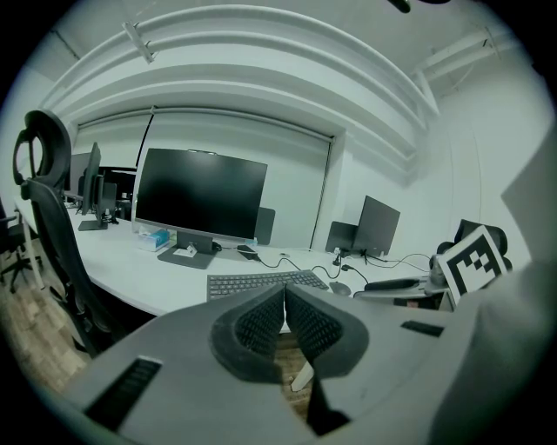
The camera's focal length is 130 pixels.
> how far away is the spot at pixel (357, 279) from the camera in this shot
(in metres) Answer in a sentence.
Along the camera's viewing axis, the spot at pixel (357, 279) is 0.575 metres out.
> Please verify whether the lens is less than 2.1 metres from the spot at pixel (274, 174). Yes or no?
Yes.
